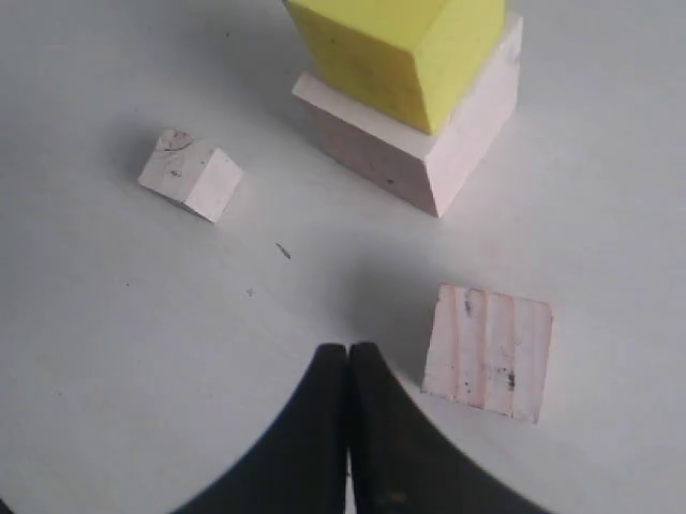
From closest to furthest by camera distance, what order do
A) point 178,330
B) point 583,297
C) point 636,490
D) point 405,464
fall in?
point 405,464 → point 636,490 → point 583,297 → point 178,330

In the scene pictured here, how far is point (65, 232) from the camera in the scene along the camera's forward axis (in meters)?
0.379

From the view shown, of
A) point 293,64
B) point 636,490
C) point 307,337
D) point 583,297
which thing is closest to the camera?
point 636,490

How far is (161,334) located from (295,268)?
9.6cm

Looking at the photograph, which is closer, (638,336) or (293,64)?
(638,336)

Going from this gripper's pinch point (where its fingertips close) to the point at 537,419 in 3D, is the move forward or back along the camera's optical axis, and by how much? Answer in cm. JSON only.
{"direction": "forward", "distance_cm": 10.0}

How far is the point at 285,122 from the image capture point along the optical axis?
1.174 feet

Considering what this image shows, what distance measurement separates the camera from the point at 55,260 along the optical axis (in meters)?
0.374

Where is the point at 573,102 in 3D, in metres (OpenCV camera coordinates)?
(0.135, -0.078, 0.310)

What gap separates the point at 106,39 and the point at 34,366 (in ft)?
0.837

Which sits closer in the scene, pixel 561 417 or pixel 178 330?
pixel 561 417

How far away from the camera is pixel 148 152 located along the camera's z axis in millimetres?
381

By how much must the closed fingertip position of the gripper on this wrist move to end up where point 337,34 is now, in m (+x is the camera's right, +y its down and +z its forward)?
(-0.003, -0.111, 0.083)

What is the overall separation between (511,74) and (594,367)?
154mm

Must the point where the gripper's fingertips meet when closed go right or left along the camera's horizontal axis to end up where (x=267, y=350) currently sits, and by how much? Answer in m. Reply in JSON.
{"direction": "left", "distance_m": 0.045}

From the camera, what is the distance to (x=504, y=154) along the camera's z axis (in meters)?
0.311

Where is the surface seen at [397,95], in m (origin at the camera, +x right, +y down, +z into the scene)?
(0.023, -0.058, 0.220)

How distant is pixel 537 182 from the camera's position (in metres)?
0.301

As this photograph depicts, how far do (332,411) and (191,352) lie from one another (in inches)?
10.20

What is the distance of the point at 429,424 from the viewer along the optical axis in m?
0.084

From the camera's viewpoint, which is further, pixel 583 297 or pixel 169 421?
pixel 169 421

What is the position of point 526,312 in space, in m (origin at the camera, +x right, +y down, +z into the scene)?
(0.082, 0.034, 0.233)

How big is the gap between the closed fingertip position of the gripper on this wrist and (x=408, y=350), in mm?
178

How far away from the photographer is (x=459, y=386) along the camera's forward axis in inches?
9.08

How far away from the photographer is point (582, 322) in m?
0.273

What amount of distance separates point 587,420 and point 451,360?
0.084 meters

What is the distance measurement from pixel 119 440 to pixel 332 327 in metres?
0.146
